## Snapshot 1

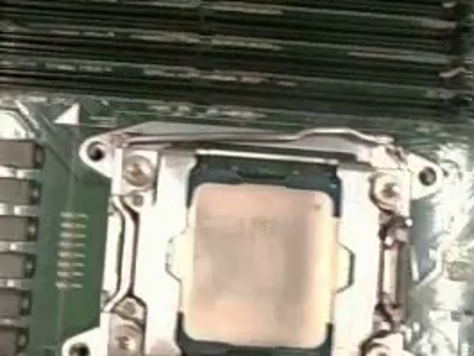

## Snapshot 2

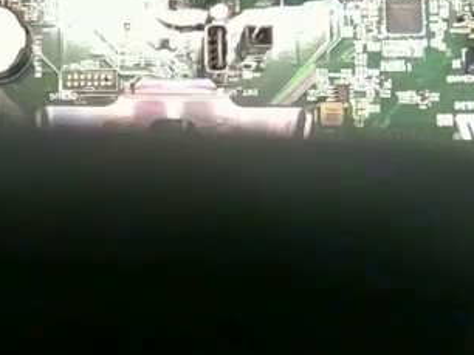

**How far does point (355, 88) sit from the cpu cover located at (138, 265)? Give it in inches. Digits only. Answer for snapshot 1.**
3.1

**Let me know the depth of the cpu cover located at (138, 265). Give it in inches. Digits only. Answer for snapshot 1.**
7.6

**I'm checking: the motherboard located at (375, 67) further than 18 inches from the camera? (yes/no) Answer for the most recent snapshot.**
no

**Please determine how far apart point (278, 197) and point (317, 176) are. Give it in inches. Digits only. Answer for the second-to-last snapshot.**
0.5

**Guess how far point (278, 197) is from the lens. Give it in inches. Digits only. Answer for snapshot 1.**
7.7

